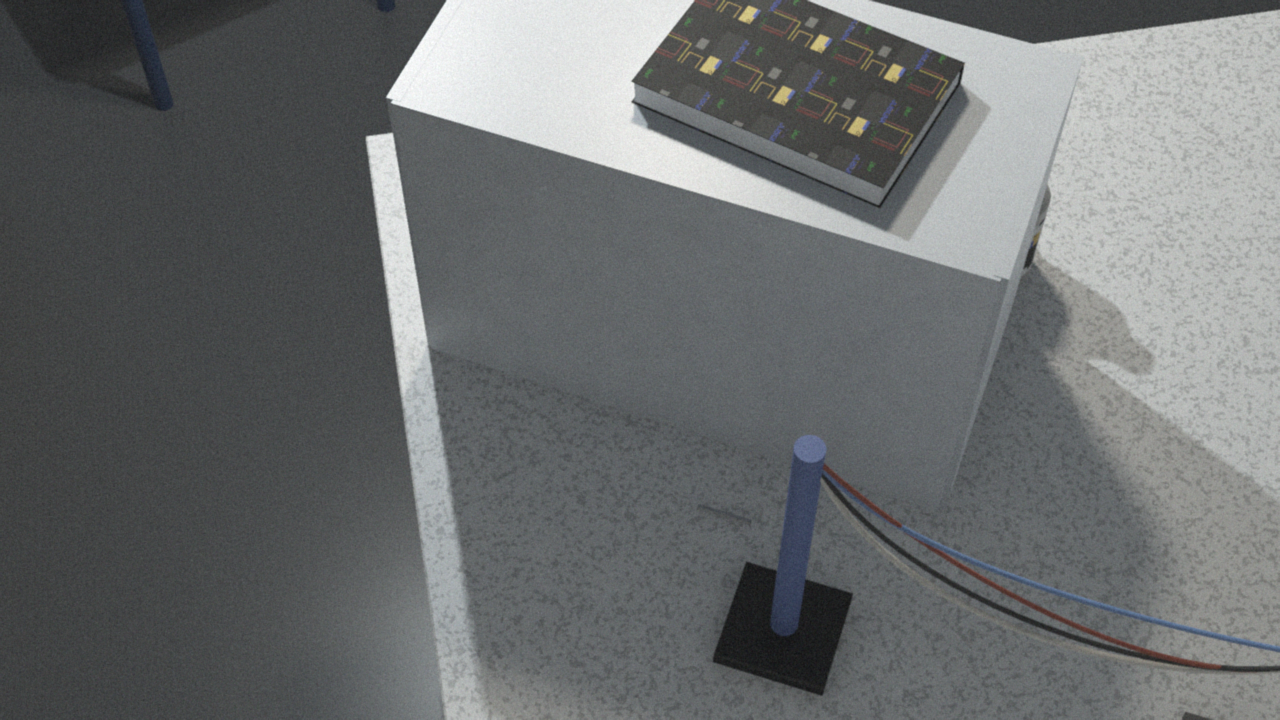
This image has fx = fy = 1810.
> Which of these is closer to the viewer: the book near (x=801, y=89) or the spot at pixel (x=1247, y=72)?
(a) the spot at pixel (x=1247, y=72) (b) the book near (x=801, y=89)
b
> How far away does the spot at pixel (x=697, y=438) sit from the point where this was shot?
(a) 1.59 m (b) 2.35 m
a
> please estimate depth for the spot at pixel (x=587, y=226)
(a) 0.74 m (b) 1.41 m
b
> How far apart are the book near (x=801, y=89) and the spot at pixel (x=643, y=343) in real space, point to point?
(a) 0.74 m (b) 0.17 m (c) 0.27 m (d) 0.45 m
c
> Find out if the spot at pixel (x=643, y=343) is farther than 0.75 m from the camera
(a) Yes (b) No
a
